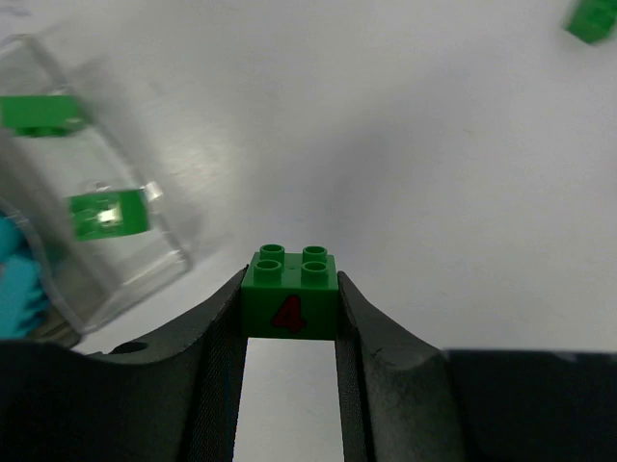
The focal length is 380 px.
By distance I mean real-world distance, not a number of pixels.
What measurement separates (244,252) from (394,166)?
142 millimetres

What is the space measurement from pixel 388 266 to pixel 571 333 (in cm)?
20.7

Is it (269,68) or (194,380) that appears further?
(269,68)

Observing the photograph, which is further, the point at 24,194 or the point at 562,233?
the point at 562,233

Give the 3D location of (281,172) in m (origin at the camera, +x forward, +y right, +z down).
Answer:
(0.299, -0.021, -0.048)

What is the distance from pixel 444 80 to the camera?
0.306 metres

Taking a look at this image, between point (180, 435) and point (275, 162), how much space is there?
0.247 metres

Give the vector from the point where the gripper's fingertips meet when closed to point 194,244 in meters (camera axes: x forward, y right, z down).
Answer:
(0.149, -0.083, -0.009)

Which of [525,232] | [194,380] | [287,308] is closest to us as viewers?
[194,380]

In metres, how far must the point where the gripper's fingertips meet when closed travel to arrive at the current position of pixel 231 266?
0.166

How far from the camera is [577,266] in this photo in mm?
355

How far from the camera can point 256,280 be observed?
12.9cm

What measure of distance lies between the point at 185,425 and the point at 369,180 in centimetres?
26.5

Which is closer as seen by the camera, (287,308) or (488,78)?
(287,308)

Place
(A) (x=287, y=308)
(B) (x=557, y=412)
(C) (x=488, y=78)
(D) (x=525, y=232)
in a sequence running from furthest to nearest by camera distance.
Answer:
(D) (x=525, y=232), (C) (x=488, y=78), (A) (x=287, y=308), (B) (x=557, y=412)

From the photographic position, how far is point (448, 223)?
1.076 feet

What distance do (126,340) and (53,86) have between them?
0.649ft

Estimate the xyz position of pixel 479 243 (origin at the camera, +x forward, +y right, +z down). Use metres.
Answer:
(0.336, 0.154, 0.010)

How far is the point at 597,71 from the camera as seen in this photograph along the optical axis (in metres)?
0.324

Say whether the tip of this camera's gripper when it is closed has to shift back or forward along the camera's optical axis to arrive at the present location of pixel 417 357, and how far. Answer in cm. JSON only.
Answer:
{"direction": "back", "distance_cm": 8.0}

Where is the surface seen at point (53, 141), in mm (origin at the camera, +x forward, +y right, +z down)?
(270, -183, -66)

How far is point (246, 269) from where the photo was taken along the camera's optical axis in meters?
0.143

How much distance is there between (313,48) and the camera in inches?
11.27

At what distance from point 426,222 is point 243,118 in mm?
175

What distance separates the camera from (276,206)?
0.994ft

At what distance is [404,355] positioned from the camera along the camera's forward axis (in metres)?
0.071

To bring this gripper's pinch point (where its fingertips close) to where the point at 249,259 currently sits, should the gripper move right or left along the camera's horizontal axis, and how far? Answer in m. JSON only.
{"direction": "left", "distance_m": 0.041}
